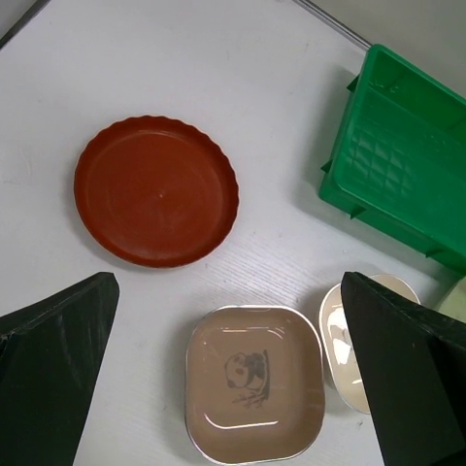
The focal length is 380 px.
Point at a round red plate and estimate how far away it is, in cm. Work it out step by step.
Pixel: (156, 186)
Opposite edges: (75, 192), (237, 192)
Size in pixels = 237 - 75 = 162 px
Actual size ≈ 17.2 cm
Distance = focal length × actual size / size in pixels = 380 × 17.2 / 162 = 40.3 cm
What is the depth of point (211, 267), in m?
0.41
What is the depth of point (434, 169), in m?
0.57
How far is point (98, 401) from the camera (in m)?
0.34
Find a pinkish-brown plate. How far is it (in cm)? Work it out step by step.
Pixel: (253, 356)
Opposite edges: (186, 384), (322, 384)
Size in pixels = 322 - 186 = 136 px
Actual size ≈ 13.8 cm
Distance = focal length × actual size / size in pixels = 380 × 13.8 / 136 = 38.6 cm
